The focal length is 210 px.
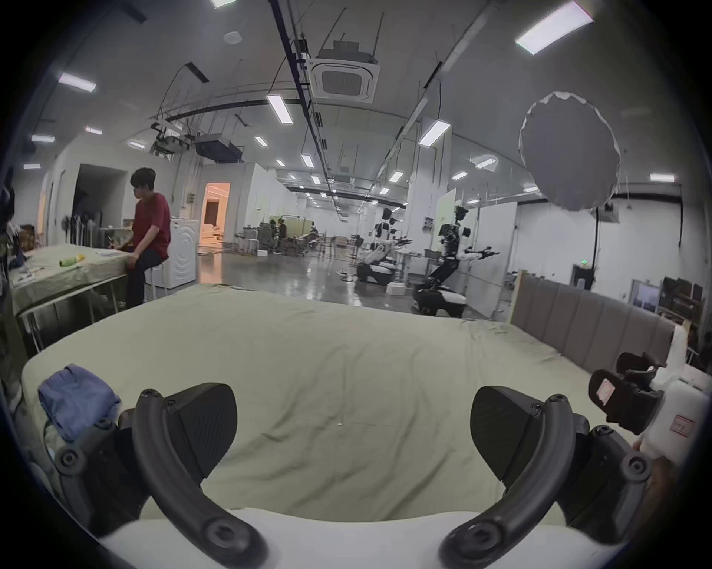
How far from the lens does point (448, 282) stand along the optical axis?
13.653ft

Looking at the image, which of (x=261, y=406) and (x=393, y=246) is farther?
(x=393, y=246)

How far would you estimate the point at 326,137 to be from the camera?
6.95 meters

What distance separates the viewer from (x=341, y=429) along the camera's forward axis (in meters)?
0.32

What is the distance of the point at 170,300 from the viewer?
26.81 inches

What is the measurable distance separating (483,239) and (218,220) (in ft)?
26.19

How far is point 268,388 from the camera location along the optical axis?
1.285ft

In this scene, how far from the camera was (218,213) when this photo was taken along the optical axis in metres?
6.31

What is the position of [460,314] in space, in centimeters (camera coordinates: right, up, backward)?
(141.7, -39.3, -263.4)

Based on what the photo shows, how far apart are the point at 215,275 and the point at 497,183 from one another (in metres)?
10.25

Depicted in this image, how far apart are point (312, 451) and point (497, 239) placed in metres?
3.37

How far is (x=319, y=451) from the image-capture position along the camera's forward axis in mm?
266

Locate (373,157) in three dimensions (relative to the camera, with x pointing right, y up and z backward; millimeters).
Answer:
(693, 5248, -7604)

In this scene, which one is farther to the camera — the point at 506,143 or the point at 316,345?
the point at 506,143

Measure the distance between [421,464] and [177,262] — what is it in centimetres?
290.6

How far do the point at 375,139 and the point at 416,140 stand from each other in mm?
1643

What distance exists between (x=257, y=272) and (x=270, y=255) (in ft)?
8.41

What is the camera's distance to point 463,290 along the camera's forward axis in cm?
353.6

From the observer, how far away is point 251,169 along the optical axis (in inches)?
233.51

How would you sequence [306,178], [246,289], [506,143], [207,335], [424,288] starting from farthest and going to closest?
[306,178] > [506,143] > [424,288] > [246,289] > [207,335]

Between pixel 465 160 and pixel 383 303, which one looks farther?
pixel 465 160

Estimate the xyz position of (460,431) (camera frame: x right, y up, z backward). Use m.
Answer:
(0.214, -0.300, -0.330)

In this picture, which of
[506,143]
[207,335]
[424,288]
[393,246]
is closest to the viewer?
[207,335]
